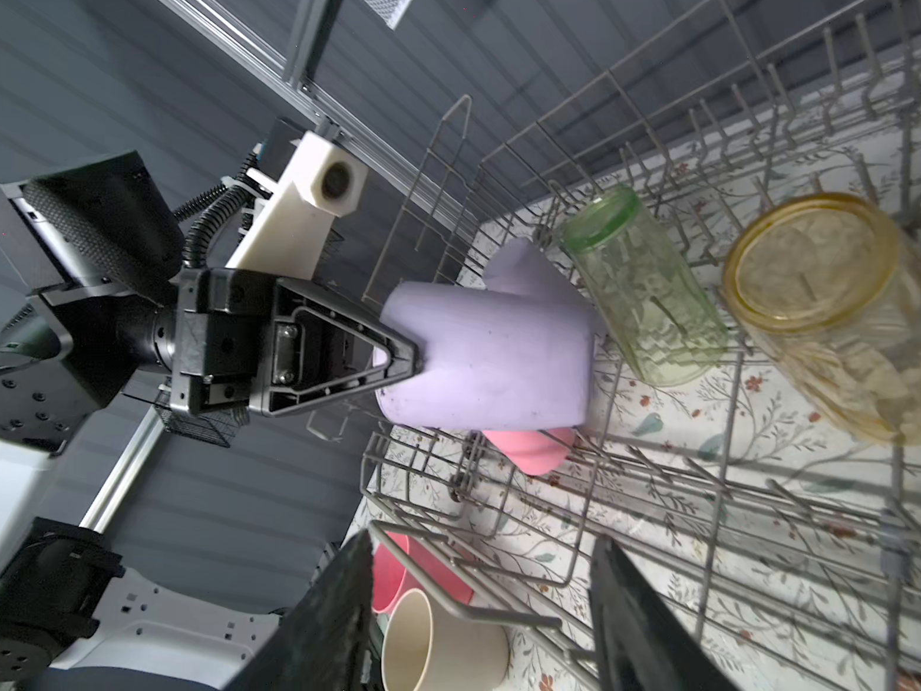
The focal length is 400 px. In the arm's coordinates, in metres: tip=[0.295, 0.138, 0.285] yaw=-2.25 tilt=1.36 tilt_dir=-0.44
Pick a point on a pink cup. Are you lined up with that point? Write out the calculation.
Pink cup: pixel (530, 448)
Going straight down, the gripper lands at: (840, 680)
Error right in the picture ~ -0.144 m
Error up in the picture ~ 0.161 m
Picture right, in the arm's axes = (cos(yaw), sin(yaw)) = (cos(-2.25), sin(-2.25)) = (-0.628, -0.778)
Picture up, in the arm's axes = (-sin(yaw), cos(yaw)) = (0.778, -0.628)
Move = error right * picture right + error up * picture up = -0.144 * (-0.628, -0.778) + 0.161 * (0.778, -0.628) = (0.216, 0.011) m
Target = tip + move = (0.295, 0.138) + (0.216, 0.011) = (0.511, 0.149) m
Length of the move = sqrt(0.216**2 + 0.011**2) = 0.216 m
Lined up (within 0.02 m)? 0.216 >= 0.02, so no
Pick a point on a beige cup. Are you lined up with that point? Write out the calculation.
Beige cup: pixel (444, 652)
Going straight down, the gripper lands at: (840, 680)
Error right in the picture ~ -0.254 m
Error up in the picture ~ 0.028 m
Picture right, in the arm's axes = (cos(yaw), sin(yaw)) = (cos(-2.25), sin(-2.25)) = (-0.628, -0.778)
Picture up, in the arm's axes = (-sin(yaw), cos(yaw)) = (0.778, -0.628)
Move = error right * picture right + error up * picture up = -0.254 * (-0.628, -0.778) + 0.028 * (0.778, -0.628) = (0.181, 0.180) m
Target = tip + move = (0.295, 0.138) + (0.181, 0.180) = (0.476, 0.318) m
Length of the move = sqrt(0.181**2 + 0.180**2) = 0.255 m
Lined up (within 0.02 m)? 0.255 >= 0.02, so no
